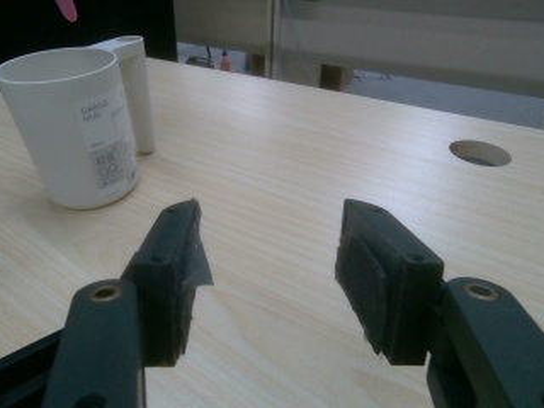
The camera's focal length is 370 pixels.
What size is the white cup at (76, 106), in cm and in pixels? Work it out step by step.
Physical span ≈ 11.7 cm
Edge pixels: (66, 49), (94, 206)
Span in the image = √((94 - 66)² + (206 - 49)²) = 159 px
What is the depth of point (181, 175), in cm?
30.7
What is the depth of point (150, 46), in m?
1.246
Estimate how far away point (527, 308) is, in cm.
19.4
